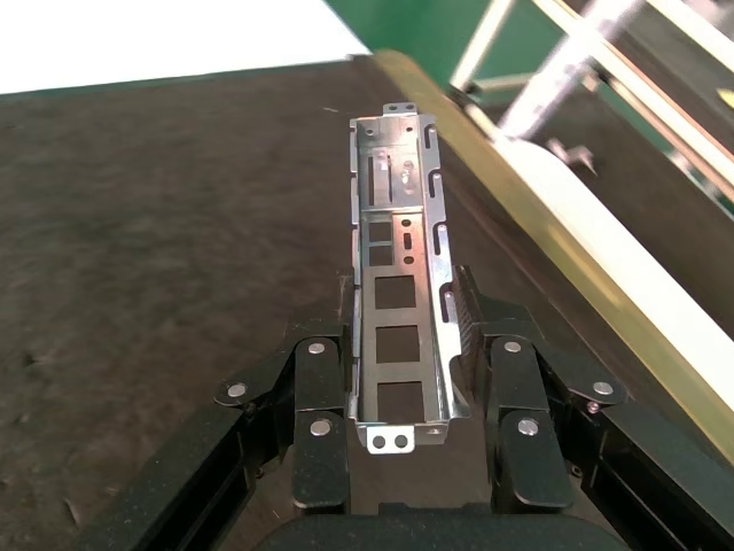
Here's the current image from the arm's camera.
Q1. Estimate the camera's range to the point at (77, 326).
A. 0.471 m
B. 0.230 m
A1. B. 0.230 m

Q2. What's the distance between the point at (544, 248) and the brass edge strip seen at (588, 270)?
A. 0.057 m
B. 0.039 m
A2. B. 0.039 m

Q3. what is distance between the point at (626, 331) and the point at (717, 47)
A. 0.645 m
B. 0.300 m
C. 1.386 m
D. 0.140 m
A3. A. 0.645 m

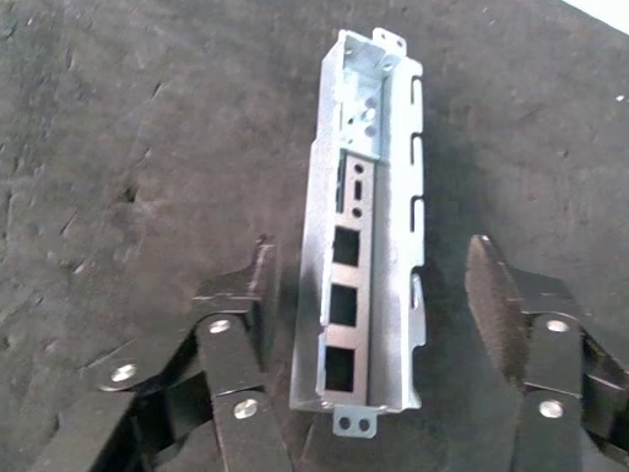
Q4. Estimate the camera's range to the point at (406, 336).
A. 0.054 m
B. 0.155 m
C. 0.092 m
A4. B. 0.155 m

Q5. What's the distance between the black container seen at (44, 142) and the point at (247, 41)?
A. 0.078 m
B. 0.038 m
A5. A. 0.078 m

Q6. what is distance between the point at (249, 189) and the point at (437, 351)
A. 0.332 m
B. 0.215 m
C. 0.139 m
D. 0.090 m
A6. D. 0.090 m

